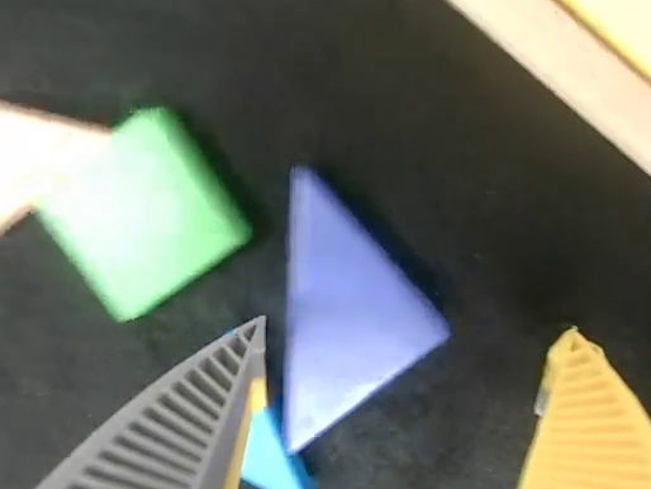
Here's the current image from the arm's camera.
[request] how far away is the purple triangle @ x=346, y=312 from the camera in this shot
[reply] Roughly 12.7 cm.
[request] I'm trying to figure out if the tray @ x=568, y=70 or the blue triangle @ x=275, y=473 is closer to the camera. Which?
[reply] The closer one is the tray.
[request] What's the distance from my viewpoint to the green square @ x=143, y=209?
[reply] 13.0 cm from the camera.
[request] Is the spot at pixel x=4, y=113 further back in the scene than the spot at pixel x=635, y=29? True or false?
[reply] True.
